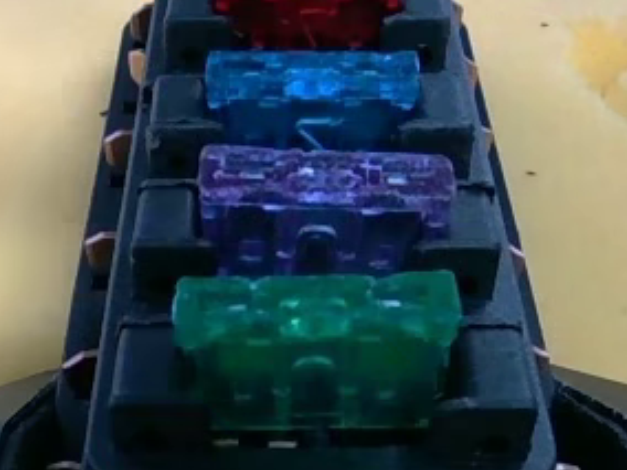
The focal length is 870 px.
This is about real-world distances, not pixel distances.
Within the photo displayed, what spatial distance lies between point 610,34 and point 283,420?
0.125 metres

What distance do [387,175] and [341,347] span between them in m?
0.019

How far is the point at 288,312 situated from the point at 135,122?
0.167 feet

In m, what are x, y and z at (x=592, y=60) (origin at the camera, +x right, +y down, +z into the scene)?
(0.048, -0.030, 0.161)

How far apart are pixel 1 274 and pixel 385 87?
5.5 centimetres

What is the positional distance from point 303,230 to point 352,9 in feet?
0.150

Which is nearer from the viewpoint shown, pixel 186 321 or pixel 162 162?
pixel 186 321

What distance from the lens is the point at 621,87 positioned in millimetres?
156

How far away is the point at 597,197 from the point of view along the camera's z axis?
13.4 cm

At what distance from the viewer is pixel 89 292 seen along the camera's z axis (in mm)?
93

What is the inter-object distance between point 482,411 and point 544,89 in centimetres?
9.8

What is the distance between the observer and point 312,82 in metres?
0.095

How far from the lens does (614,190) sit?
0.136 metres

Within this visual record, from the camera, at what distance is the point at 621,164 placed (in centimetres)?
14.1

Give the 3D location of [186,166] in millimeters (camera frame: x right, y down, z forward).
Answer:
(-13, -7, 91)

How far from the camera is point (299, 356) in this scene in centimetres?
6.6

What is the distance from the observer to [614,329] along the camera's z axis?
11.5 centimetres

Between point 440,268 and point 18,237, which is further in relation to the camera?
point 18,237

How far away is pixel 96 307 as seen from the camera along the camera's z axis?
3.57 inches

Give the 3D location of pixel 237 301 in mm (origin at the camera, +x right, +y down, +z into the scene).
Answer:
(-6, 5, 67)
